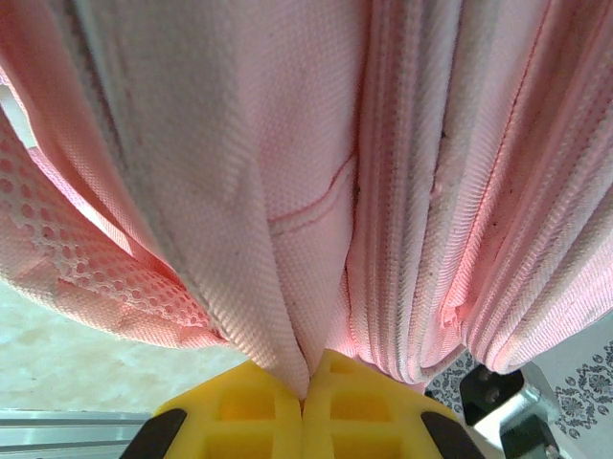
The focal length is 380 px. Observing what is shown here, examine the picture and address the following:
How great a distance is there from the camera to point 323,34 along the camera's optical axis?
62 mm

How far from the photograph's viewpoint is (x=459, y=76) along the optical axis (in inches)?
2.72

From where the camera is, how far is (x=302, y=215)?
0.074 metres

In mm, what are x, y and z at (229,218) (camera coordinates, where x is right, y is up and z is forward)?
(-12, 2, 64)

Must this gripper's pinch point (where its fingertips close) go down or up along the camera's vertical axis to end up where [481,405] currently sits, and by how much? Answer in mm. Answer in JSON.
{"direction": "down", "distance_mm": 60}

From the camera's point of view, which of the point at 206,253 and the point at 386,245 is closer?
the point at 206,253

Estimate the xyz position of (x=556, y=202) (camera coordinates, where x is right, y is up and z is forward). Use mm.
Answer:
(58, 7, 85)

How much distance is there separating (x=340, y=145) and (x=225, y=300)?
0.038m

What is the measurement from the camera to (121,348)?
0.859 feet

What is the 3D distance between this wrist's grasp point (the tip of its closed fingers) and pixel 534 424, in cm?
15.3

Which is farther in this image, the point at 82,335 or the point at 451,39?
the point at 82,335

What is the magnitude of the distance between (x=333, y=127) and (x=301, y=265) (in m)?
0.028

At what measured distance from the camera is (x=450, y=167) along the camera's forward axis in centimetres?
7.9

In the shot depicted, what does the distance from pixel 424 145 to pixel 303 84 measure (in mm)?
27

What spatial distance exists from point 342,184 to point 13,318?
0.213 meters

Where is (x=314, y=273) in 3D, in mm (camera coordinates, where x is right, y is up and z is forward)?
(3, -8, 79)

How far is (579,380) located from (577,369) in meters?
0.017

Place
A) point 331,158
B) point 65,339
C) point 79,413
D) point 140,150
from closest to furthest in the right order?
point 140,150 → point 331,158 → point 65,339 → point 79,413

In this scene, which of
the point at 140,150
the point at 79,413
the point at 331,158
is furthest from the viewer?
the point at 79,413

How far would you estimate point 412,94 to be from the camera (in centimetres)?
6.9

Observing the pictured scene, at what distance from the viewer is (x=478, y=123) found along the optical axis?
0.077 meters

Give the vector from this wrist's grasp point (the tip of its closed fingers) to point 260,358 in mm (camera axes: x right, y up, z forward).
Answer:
(-9, 10, -20)

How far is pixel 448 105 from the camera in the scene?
0.072 meters

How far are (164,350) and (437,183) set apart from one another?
265 millimetres

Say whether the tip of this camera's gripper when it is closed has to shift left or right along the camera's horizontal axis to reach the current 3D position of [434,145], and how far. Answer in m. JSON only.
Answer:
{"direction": "right", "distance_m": 0.026}

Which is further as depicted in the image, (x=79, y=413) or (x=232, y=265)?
(x=79, y=413)

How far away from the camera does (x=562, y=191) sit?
0.083 meters
